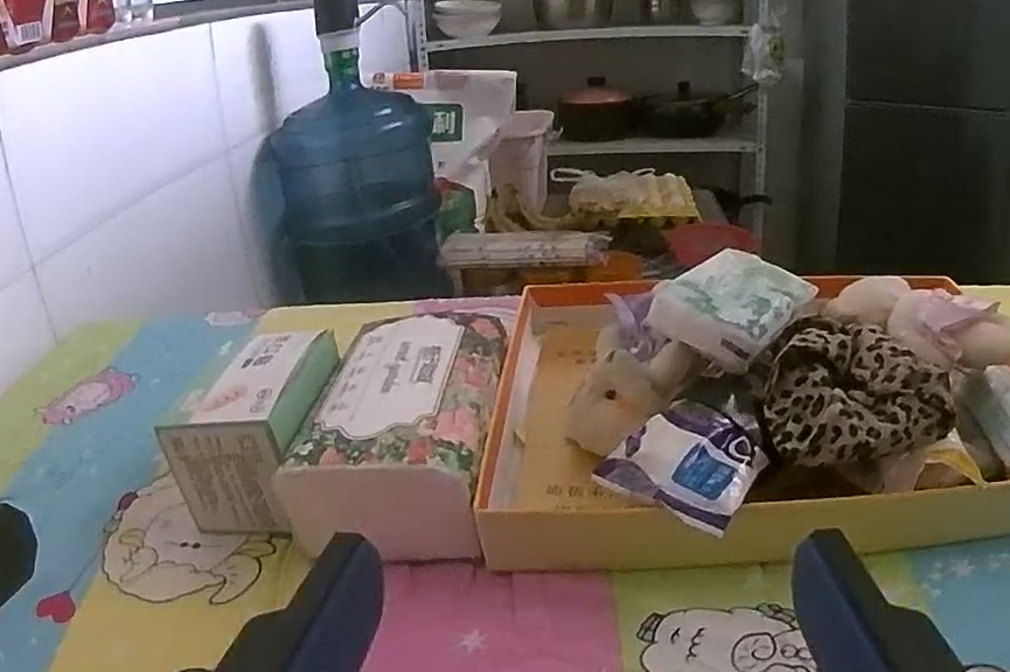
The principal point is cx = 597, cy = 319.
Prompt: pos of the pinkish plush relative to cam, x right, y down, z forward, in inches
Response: (6.2, -0.5, 11.9)

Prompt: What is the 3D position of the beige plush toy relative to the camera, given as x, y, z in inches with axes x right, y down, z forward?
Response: (0.7, 0.6, 13.3)

